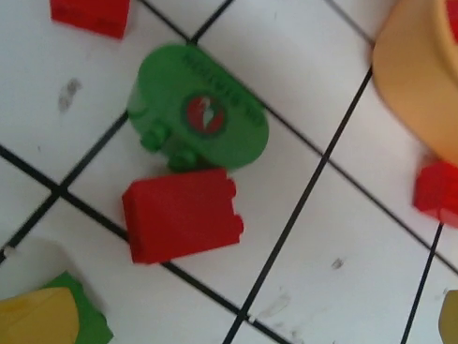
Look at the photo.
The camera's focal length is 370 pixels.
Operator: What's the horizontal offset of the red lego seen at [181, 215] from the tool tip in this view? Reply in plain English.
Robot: The lateral move that lines the hand up with the red lego seen at [181, 215] is 2.9 cm to the left.
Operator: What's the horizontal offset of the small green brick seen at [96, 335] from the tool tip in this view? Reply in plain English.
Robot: The lateral move that lines the hand up with the small green brick seen at [96, 335] is 5.9 cm to the left.
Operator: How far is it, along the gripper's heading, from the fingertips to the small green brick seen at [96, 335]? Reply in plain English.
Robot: The remaining forward travel before the fingers are even with the small green brick seen at [96, 335] is 2.5 cm.
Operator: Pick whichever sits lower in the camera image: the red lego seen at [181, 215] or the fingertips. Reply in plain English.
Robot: The fingertips are lower in the camera image.
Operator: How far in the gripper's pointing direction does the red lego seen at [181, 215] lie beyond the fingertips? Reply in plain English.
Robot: The forward distance from the fingertips along the tool axis to the red lego seen at [181, 215] is 5.1 cm.
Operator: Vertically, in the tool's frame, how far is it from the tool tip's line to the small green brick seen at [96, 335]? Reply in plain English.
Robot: Viewed through the wrist-mounted camera, the small green brick seen at [96, 335] is displaced vertically from the gripper's boresight by 4.1 cm down.
